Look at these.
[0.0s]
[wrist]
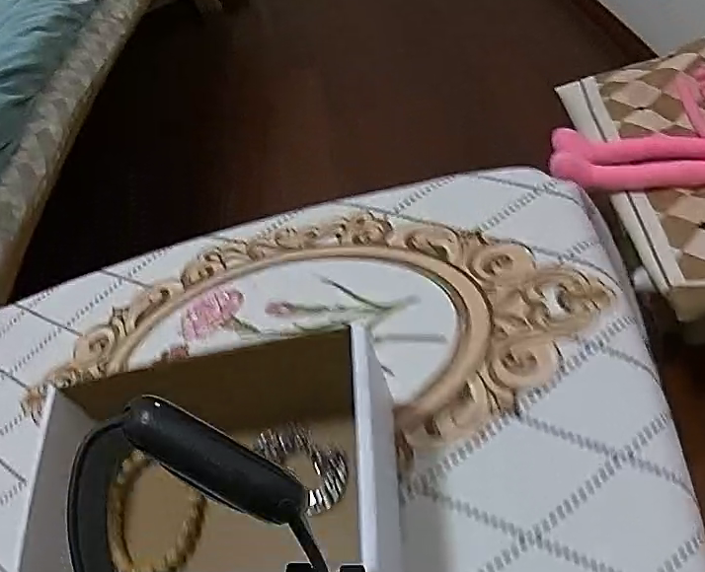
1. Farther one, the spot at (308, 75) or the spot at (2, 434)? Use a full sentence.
Between the spot at (308, 75) and the spot at (2, 434), the more distant from the lens is the spot at (308, 75).
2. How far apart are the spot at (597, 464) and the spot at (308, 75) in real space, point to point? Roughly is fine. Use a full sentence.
A straight line from the spot at (597, 464) to the spot at (308, 75) would be 5 feet long.
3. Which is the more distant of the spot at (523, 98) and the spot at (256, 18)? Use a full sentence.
Between the spot at (523, 98) and the spot at (256, 18), the one lying at greater depth is the spot at (256, 18).
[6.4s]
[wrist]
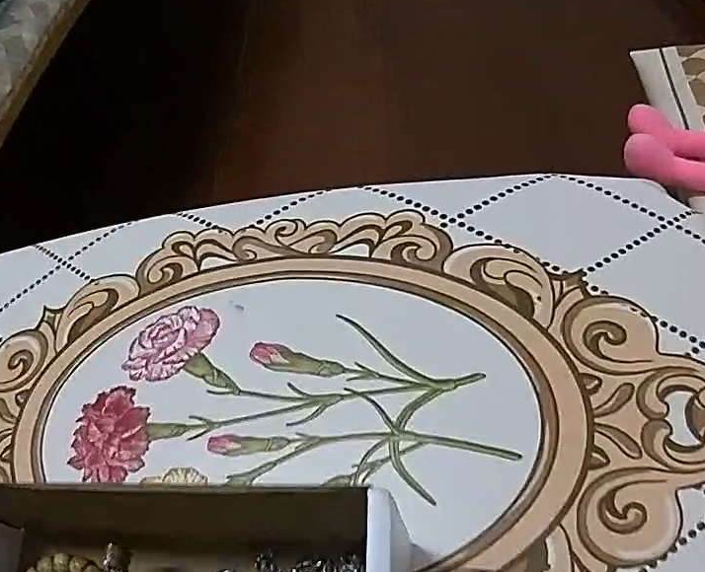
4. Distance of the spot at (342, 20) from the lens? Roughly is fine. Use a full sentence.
In camera coordinates, the spot at (342, 20) has a depth of 4 feet.
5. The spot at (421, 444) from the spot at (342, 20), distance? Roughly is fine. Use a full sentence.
From the spot at (421, 444) to the spot at (342, 20) it is 4 feet.
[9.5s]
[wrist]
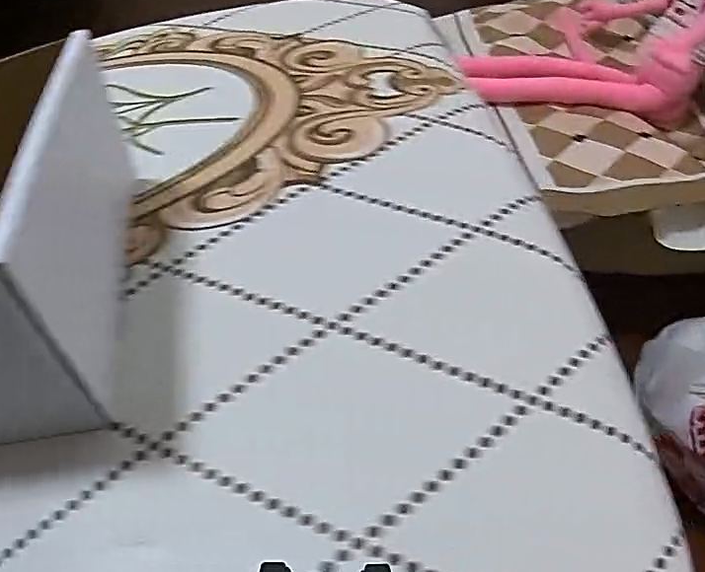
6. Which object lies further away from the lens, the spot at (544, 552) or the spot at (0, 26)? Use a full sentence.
Checking the spot at (544, 552) against the spot at (0, 26), the farther from the camera turns out to be the spot at (0, 26).
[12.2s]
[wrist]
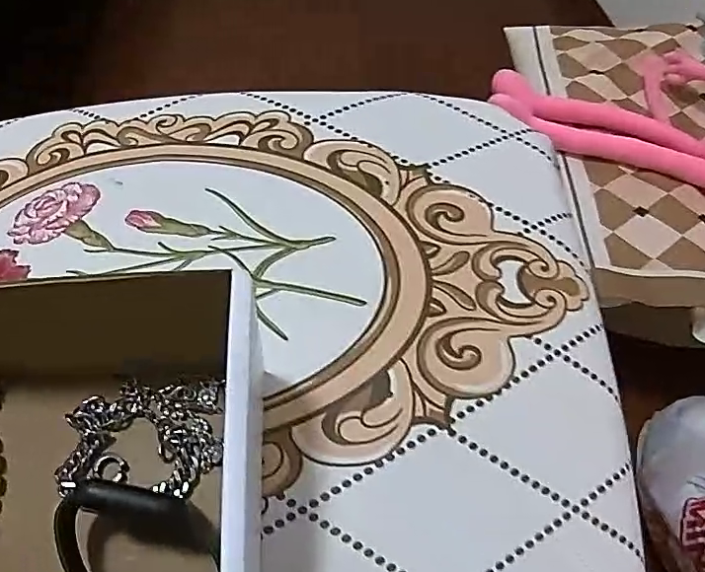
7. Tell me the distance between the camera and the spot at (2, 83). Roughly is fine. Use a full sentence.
The distance between the lens and the spot at (2, 83) is 3 feet.
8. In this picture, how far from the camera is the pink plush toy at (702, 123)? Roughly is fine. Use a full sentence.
The pink plush toy at (702, 123) is at a depth of 2 feet.
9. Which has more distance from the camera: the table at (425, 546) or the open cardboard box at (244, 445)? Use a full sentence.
Of the open cardboard box at (244, 445) and the table at (425, 546), the camera is farther from the table.
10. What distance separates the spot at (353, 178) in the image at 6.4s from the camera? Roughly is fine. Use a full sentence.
The spot at (353, 178) in the image at 6.4s is at a depth of 3 feet.
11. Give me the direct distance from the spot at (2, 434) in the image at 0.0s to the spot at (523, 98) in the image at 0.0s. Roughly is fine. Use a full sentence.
The real-world distance between the spot at (2, 434) in the image at 0.0s and the spot at (523, 98) in the image at 0.0s is approximately 4 feet.
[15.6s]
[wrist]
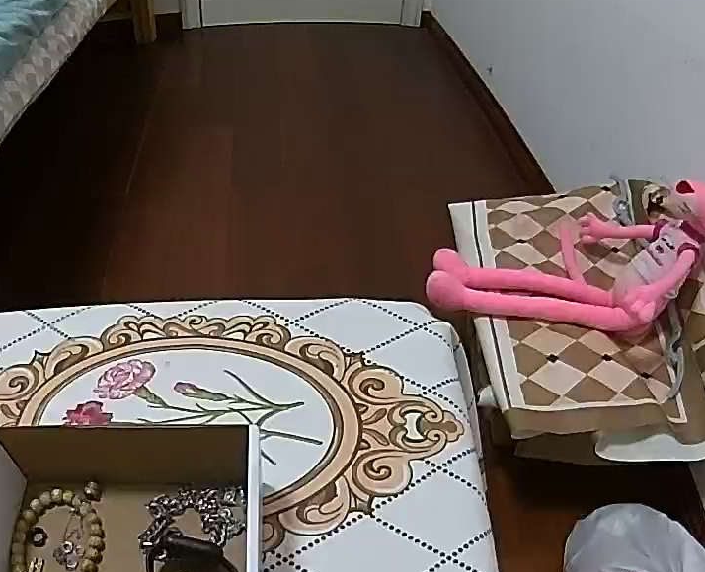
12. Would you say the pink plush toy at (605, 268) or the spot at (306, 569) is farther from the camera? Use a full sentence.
Of the pink plush toy at (605, 268) and the spot at (306, 569), the one with the larger depth is the pink plush toy at (605, 268).
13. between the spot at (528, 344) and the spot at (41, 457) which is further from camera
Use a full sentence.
Comparing the spot at (528, 344) with the spot at (41, 457), the object at greater depth is the spot at (528, 344).
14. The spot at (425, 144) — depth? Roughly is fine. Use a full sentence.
The distance between the lens and the spot at (425, 144) is 5 feet.
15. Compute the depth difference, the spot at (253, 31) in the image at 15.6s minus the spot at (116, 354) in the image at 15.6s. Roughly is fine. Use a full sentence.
The offset in depth of the spot at (253, 31) in the image at 15.6s relative to the spot at (116, 354) in the image at 15.6s is 6 feet.
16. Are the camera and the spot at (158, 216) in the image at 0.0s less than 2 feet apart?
No
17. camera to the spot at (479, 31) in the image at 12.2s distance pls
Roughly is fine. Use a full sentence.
The distance between the lens and the spot at (479, 31) in the image at 12.2s is 4 feet.
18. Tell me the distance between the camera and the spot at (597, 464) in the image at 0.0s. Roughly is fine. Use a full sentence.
The spot at (597, 464) in the image at 0.0s has a depth from the camera of 1 foot.
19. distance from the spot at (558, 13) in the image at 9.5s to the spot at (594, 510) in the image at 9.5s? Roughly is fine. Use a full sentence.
The straight-line distance between the spot at (558, 13) in the image at 9.5s and the spot at (594, 510) in the image at 9.5s is 3 feet.
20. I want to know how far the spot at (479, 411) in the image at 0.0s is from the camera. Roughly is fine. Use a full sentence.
Relative to the camera, the spot at (479, 411) in the image at 0.0s sits at a depth of 1 foot.
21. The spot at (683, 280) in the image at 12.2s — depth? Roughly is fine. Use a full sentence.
The camera sees the spot at (683, 280) in the image at 12.2s at a depth of 2 feet.
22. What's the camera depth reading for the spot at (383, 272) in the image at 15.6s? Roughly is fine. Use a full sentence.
The estimated depth of the spot at (383, 272) in the image at 15.6s from the camera is 4 feet.
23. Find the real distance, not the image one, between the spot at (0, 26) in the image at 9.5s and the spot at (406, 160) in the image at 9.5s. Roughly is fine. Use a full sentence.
In the real scene, the spot at (0, 26) in the image at 9.5s and the spot at (406, 160) in the image at 9.5s are separated by 7 feet, point to point.
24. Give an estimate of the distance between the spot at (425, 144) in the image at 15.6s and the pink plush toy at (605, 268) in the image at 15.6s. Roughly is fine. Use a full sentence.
The direct distance between the spot at (425, 144) in the image at 15.6s and the pink plush toy at (605, 268) in the image at 15.6s works out to 3 feet.
